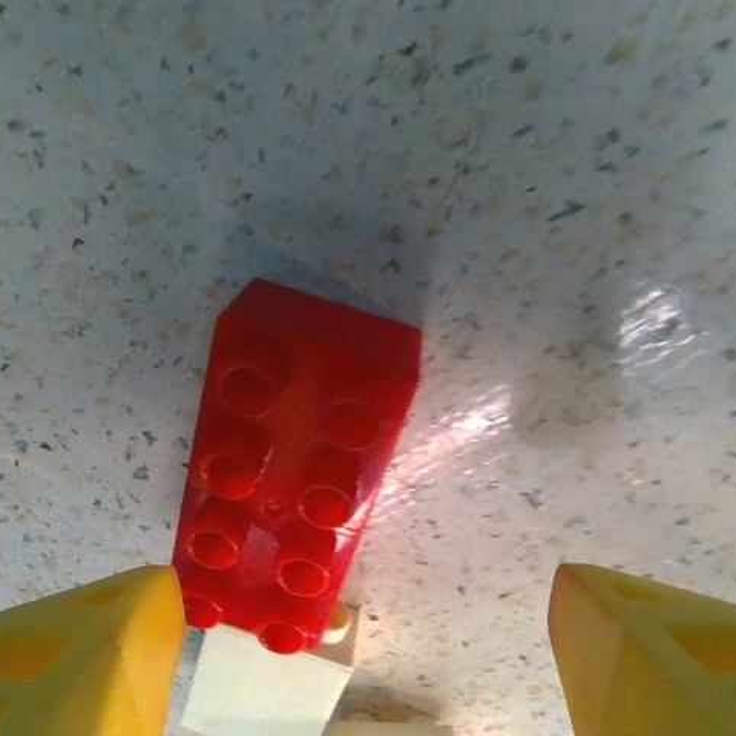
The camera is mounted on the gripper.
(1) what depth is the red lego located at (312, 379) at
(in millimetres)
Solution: 90
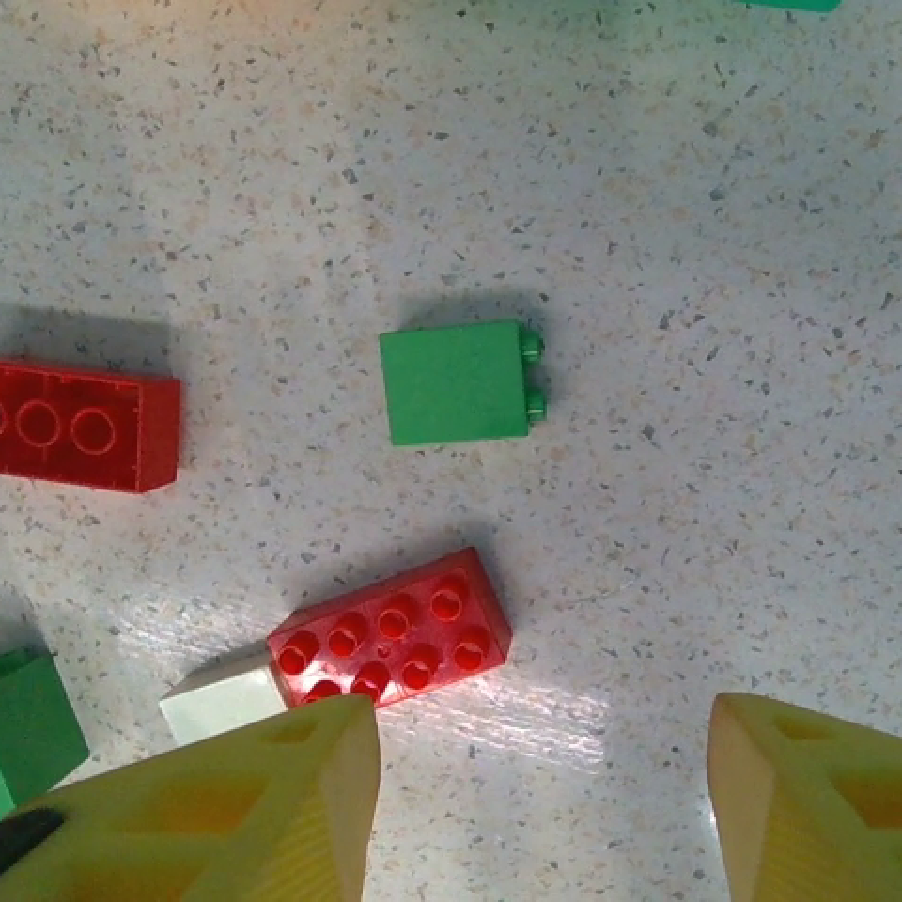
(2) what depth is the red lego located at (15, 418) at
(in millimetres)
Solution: 204
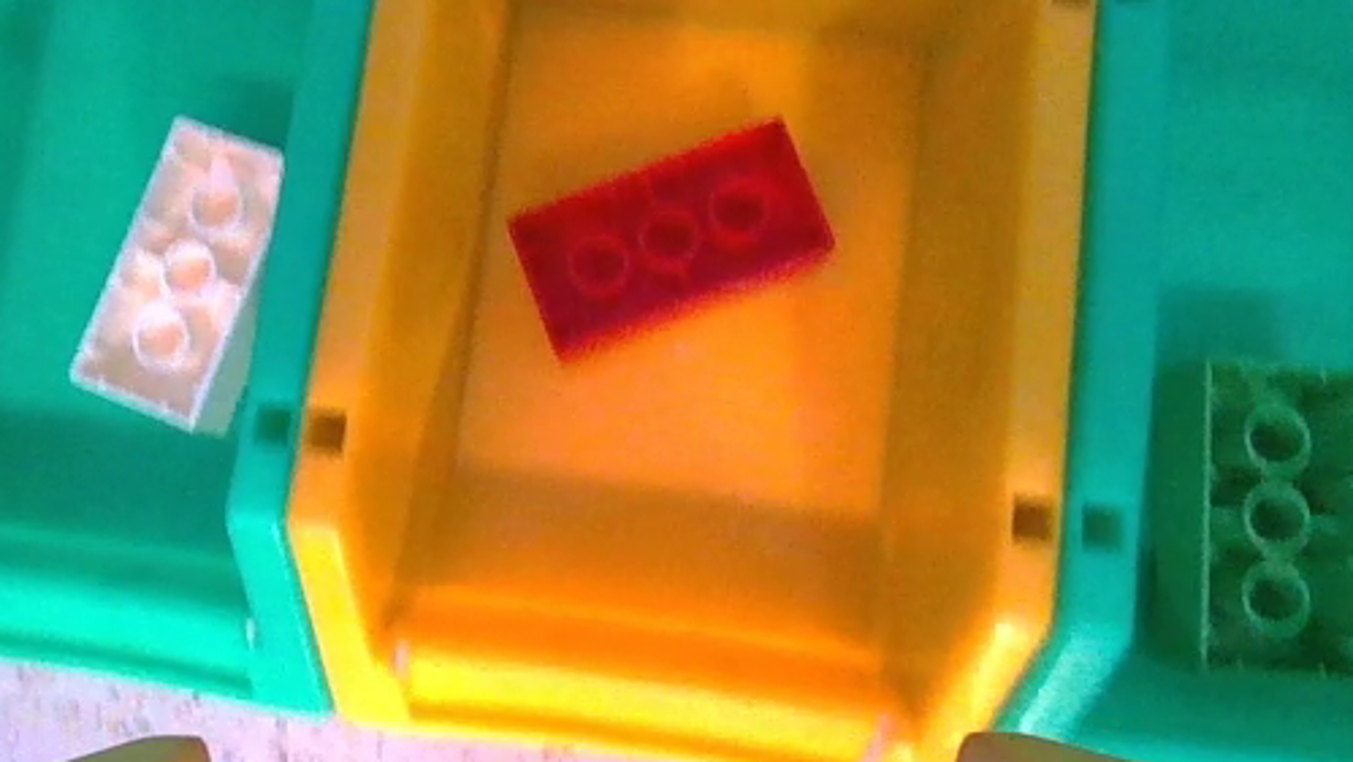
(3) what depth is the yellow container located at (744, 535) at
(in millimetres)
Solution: 239
